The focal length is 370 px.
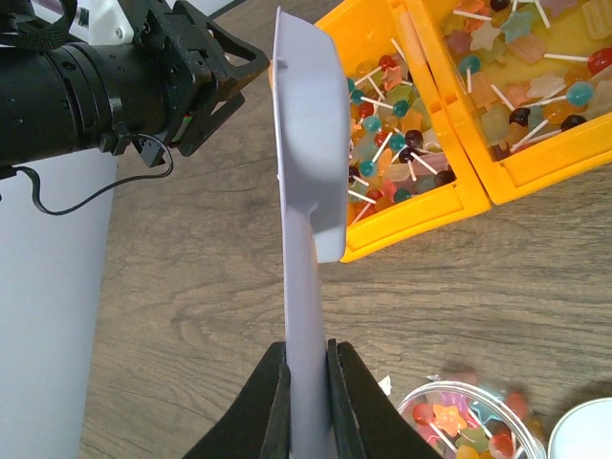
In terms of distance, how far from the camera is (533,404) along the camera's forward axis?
237 mm

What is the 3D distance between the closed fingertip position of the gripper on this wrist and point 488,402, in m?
0.16

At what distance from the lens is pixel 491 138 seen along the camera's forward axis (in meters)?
0.26

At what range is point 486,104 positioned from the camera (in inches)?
10.81

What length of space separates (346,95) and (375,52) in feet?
0.82

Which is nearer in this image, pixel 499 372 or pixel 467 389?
pixel 467 389

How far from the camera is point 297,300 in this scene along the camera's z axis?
88mm

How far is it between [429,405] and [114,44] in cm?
32.0

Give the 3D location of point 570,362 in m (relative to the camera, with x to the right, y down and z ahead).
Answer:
(0.165, 0.083, 0.229)

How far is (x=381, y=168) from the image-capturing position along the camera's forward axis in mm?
320

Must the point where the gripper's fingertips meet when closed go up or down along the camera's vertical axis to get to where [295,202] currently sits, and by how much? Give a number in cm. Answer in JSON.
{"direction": "up", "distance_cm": 4.3}

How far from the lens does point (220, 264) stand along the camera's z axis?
0.44m

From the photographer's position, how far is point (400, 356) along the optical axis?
294 millimetres

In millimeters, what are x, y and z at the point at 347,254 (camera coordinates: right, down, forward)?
(34, 20, 288)

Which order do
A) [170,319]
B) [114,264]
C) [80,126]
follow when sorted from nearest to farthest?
[80,126]
[170,319]
[114,264]

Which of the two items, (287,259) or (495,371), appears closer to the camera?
(287,259)

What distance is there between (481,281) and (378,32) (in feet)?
0.71

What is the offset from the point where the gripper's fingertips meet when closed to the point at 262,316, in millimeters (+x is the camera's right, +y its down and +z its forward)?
(-45, 56, 291)

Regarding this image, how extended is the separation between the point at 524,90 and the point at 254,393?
287mm

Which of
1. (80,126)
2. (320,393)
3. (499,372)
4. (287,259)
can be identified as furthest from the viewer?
(499,372)

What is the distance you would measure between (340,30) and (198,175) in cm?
27.1

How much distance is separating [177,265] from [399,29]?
0.38 meters

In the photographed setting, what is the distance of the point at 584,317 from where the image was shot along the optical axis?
22.9 cm

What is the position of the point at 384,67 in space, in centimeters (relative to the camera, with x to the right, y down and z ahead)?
(7.1, -14.3, 32.8)

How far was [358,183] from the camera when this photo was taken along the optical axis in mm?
329

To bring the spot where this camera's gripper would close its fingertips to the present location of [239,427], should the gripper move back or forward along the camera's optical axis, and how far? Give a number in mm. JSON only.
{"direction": "back", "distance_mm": 39}

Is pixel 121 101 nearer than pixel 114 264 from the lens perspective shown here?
Yes
